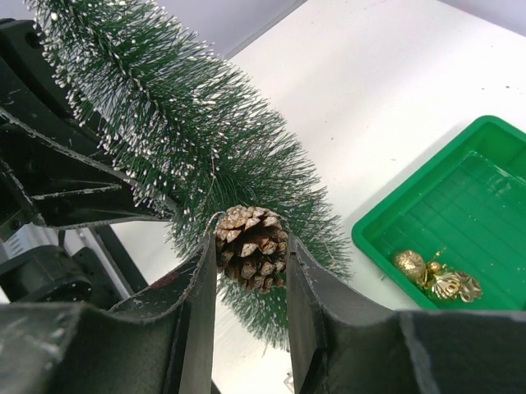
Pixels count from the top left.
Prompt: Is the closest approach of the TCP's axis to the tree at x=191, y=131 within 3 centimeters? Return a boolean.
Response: false

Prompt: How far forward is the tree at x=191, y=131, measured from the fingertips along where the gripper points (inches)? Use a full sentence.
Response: The forward distance from the fingertips along the tool axis to the tree at x=191, y=131 is 1.5 inches.

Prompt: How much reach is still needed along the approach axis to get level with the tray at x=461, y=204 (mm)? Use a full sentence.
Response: Along where the gripper points, the separation between its tips and the tray at x=461, y=204 is 185 millimeters.

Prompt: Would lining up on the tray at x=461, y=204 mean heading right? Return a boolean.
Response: true

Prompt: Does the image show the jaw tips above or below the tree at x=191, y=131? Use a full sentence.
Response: In the image, the jaw tips are below the tree at x=191, y=131.

